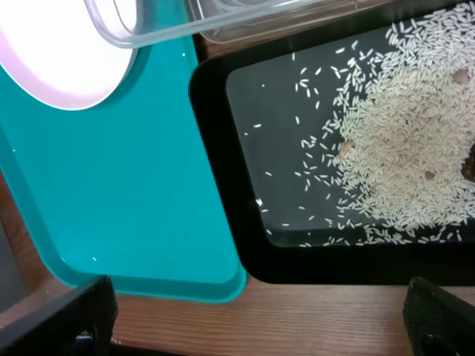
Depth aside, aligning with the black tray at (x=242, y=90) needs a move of 14 millimeters left and 27 millimeters up.
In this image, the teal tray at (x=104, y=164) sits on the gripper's left.
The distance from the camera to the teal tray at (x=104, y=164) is 345 millimeters.
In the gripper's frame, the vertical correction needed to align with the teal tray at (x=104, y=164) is 60 millimeters down.
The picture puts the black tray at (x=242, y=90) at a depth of 260 millimeters.
